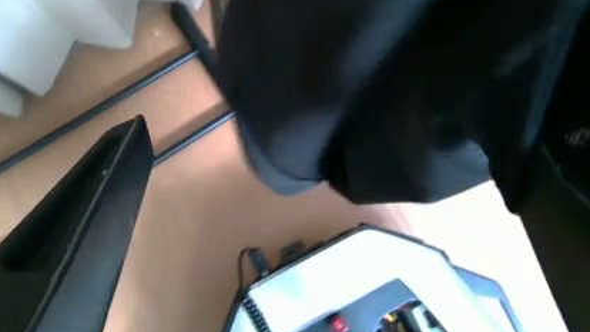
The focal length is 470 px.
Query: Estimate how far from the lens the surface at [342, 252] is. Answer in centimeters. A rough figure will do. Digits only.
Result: 83
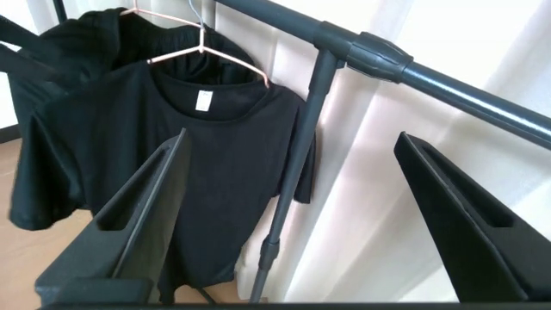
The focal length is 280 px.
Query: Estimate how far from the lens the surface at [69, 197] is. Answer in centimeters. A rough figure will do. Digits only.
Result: 45
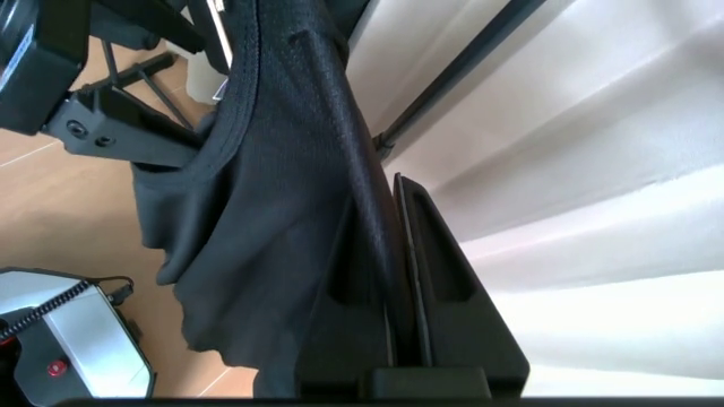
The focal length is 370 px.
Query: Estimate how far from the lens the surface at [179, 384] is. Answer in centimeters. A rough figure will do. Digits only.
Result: 97
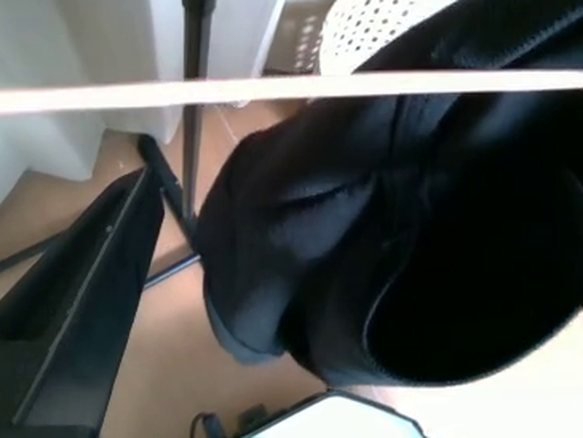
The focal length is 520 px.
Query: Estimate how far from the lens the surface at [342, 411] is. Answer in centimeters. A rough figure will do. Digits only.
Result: 86
